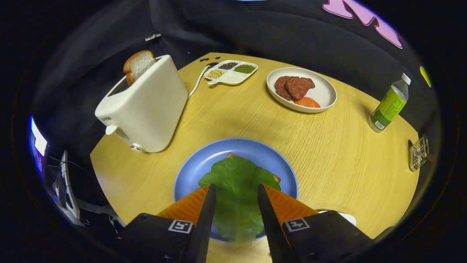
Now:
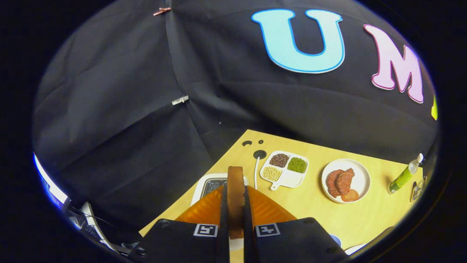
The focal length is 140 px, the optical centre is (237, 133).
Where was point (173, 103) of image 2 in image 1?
[146, 39]
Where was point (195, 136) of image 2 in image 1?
hidden
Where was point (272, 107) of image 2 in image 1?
[230, 29]
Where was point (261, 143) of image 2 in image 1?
[217, 59]
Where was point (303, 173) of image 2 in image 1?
[247, 74]
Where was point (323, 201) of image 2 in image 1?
[269, 102]
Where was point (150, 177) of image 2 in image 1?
hidden
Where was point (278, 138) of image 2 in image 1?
[236, 55]
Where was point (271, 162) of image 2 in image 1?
[219, 67]
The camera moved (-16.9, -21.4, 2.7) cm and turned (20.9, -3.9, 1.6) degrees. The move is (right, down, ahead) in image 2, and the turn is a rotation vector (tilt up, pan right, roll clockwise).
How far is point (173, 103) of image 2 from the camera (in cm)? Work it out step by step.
Same point in image 1: (146, 39)
Lens distortion: too large to triangulate
Depth by eye ≈ 75.9 cm
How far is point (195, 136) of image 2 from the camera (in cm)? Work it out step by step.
Same point in image 1: hidden, so can't triangulate
Depth by eye ≈ 94.1 cm
